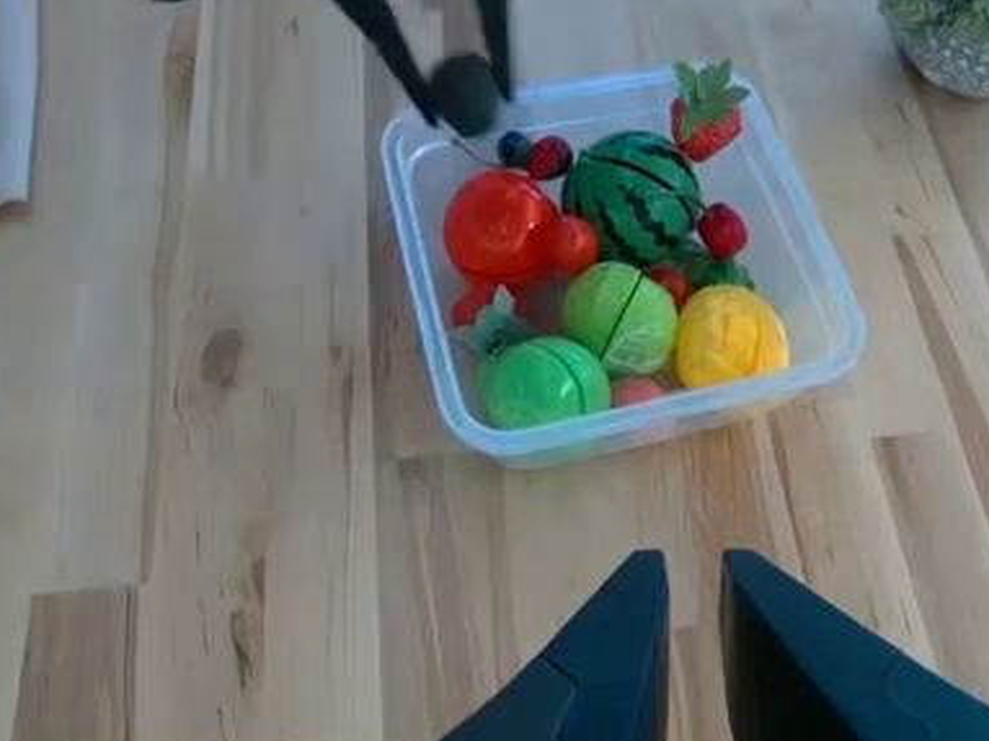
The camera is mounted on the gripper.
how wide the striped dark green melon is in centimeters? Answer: 5.3 centimetres
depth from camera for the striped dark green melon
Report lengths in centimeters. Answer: 37.8 centimetres
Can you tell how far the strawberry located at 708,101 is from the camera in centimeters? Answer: 38.7 centimetres
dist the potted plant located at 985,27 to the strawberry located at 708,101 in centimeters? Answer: 17.1 centimetres
